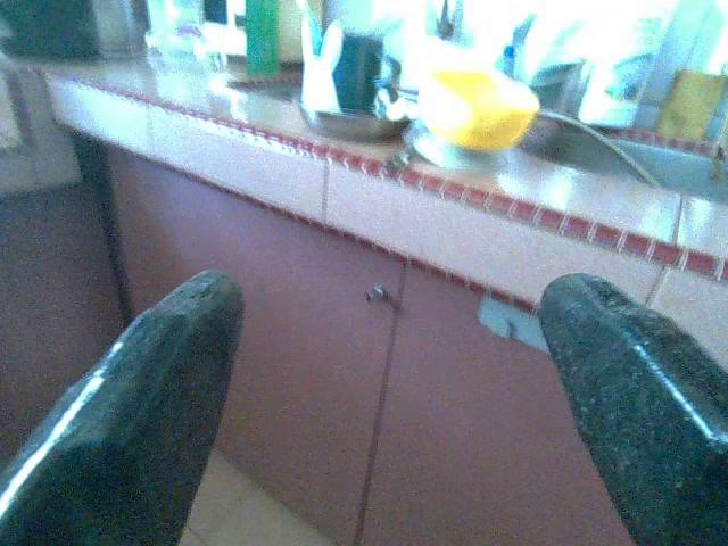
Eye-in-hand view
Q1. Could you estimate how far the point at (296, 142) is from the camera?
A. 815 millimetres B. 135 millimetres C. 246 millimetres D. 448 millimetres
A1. D.

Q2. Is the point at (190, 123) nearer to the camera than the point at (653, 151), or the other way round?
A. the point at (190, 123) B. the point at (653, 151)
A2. A.

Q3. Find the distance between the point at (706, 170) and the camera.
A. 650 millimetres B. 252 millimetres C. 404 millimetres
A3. A.

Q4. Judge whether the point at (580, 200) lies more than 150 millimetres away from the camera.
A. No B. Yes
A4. B.

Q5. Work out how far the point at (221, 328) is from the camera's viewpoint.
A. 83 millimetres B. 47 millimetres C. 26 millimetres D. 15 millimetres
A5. A.

